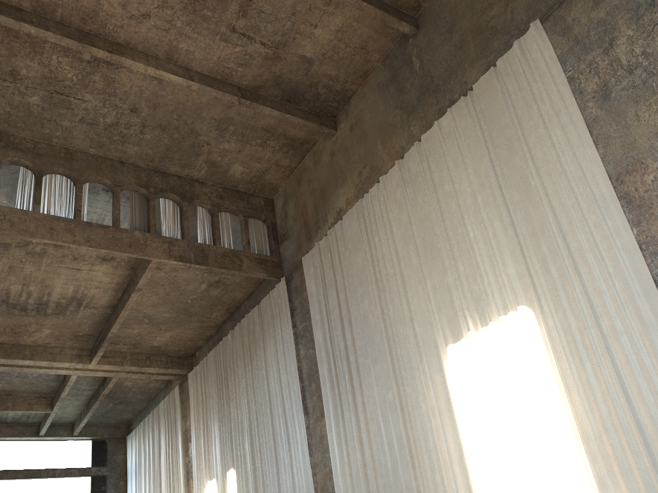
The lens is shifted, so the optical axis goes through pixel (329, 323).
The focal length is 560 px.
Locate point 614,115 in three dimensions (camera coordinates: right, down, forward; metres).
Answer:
(4.00, -2.90, 7.92)

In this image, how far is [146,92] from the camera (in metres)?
12.7

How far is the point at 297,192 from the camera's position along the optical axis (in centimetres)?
1569

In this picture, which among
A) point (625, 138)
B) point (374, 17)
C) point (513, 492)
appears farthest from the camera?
point (374, 17)

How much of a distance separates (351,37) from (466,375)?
7769 millimetres

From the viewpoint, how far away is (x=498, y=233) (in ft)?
30.3

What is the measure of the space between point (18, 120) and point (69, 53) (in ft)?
7.86

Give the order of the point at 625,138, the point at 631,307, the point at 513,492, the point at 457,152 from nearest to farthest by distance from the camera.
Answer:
the point at 631,307, the point at 625,138, the point at 513,492, the point at 457,152

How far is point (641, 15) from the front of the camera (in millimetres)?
7739

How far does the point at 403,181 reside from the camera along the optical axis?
11.5 metres

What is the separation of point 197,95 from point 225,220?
3798 mm

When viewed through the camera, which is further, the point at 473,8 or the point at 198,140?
the point at 198,140

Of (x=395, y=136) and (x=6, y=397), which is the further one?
(x=6, y=397)

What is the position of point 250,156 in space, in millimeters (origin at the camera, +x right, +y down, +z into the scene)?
(-2089, -4459, 15109)

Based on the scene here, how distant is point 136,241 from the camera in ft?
45.2

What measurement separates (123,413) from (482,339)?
21339 mm

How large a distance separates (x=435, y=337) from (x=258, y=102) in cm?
706

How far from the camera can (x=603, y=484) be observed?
7318 mm

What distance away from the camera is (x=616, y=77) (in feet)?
26.1

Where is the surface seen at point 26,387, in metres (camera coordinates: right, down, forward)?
(-11.64, 2.49, 21.74)

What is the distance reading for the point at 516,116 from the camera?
9163mm

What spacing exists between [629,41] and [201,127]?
9.55m

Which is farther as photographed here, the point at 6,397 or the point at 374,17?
the point at 6,397
